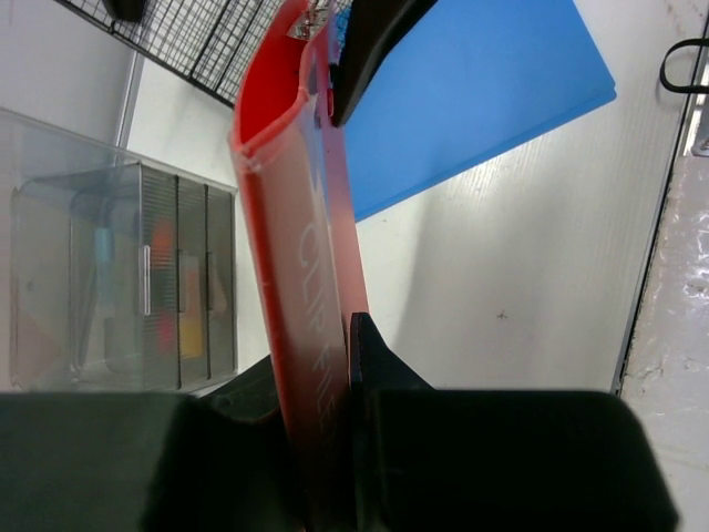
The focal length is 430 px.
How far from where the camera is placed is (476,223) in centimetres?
47.0

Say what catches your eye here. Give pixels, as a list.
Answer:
- red plastic clip file [310,255]

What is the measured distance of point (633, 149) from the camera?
0.420 m

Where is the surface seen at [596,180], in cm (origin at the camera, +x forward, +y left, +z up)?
(43.1, -24.0, 9.2)

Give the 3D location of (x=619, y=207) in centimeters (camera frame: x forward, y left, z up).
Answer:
(42.2, -25.8, 6.3)

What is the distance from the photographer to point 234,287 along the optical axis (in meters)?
0.572

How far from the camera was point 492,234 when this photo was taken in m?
0.464

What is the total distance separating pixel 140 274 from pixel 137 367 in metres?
0.091

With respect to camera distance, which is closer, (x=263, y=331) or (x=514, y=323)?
(x=514, y=323)

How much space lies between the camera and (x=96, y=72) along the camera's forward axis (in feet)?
2.142

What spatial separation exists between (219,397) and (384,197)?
0.446 metres

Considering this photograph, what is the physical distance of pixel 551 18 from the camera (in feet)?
1.474

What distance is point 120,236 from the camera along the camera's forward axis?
51.1 centimetres

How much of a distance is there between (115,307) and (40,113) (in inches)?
11.71

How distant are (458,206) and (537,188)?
8.3 centimetres

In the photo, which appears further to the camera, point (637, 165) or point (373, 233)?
point (373, 233)

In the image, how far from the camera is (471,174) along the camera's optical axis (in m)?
0.473
